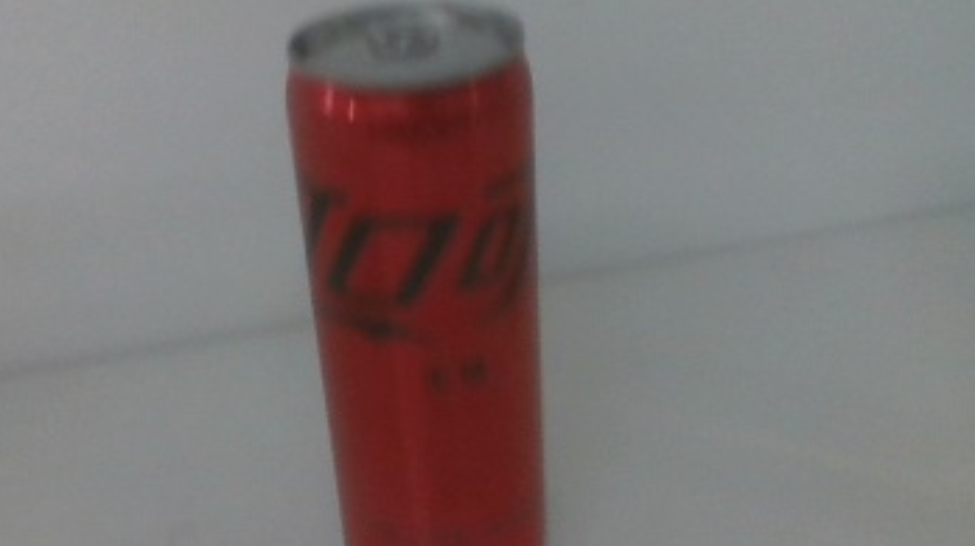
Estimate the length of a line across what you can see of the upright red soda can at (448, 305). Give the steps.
Actual size ≈ 5.2 cm
Edges: (311, 310), (535, 302)
Size in pixels = √((535 - 311)² + (310 - 302)²) = 224 px
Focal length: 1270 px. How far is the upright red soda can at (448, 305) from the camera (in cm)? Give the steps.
Distance from the camera = focal length · actual size / size in pixels = 1270 · 5.2 / 224 = 29.5 cm
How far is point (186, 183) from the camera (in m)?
0.458
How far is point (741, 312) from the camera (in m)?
0.469
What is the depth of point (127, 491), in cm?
39.3
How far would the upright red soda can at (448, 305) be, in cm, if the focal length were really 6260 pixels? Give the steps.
Distance from the camera = focal length · actual size / size in pixels = 6260 · 5.2 / 224 = 145.3 cm
